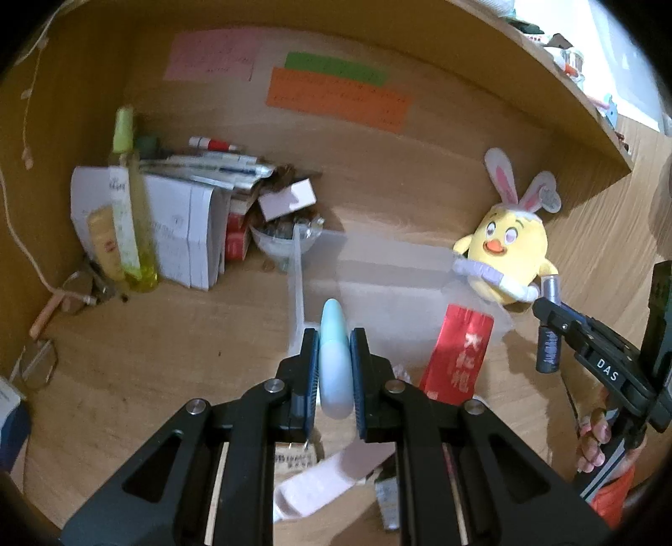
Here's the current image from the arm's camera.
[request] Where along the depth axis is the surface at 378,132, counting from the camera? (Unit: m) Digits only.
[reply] 0.353
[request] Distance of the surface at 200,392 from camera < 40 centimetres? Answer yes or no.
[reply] yes
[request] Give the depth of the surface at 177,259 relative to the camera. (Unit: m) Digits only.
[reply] 0.269
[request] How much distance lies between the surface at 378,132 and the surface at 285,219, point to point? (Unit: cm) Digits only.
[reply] 19.7
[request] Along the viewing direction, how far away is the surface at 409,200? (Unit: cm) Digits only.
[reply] 42.7
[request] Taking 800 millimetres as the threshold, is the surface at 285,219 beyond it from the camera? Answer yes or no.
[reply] no
